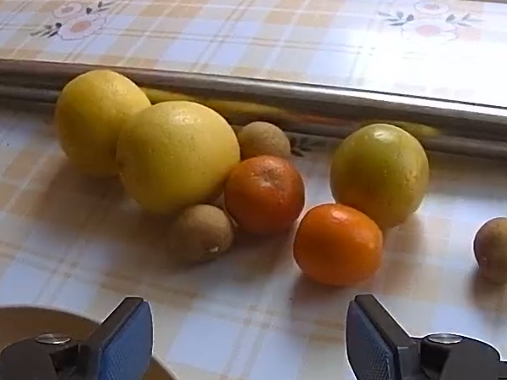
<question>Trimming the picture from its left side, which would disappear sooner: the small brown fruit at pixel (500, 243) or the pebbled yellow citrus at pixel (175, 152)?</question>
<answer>the pebbled yellow citrus</answer>
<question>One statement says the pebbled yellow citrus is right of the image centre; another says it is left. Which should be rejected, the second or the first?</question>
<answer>the first</answer>
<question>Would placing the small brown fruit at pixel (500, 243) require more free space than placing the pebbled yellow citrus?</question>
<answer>no</answer>
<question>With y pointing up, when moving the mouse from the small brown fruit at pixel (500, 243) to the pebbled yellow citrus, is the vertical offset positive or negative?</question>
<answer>positive</answer>
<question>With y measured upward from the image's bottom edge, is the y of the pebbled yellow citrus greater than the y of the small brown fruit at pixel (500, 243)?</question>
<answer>yes</answer>
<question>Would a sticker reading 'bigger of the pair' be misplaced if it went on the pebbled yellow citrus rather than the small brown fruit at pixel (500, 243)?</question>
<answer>no</answer>
